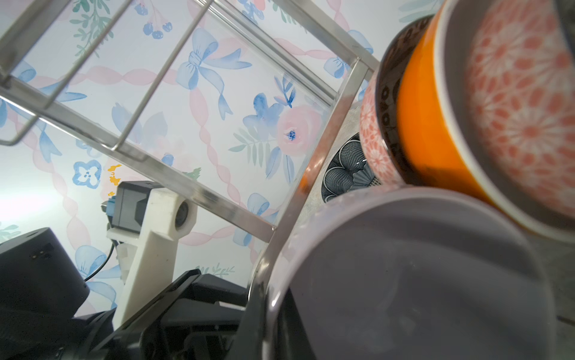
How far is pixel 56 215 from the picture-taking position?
17.75 inches

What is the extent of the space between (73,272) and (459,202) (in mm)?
243

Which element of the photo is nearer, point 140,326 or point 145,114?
point 140,326

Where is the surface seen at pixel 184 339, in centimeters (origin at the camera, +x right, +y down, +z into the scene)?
(-5.5, 9.5, 12.7)

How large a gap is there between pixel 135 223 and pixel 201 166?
40.2 centimetres

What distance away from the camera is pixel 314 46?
0.45 m

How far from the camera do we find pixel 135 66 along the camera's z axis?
0.47 meters

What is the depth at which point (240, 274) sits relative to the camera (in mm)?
571

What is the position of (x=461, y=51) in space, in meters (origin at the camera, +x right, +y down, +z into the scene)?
(0.069, -0.044, 0.074)

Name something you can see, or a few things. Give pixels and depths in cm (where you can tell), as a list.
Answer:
- lavender bowl (420,274)
- orange-sided bowl (436,124): 7.6 cm

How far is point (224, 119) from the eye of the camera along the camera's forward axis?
529 mm

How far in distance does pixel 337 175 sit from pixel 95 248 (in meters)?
0.57

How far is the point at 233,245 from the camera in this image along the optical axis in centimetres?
56.0

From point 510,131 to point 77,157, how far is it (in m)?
0.64

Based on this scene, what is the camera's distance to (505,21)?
0.06m

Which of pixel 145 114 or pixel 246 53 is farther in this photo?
pixel 246 53

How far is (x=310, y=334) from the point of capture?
0.11 meters

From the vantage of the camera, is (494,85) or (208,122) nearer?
(494,85)
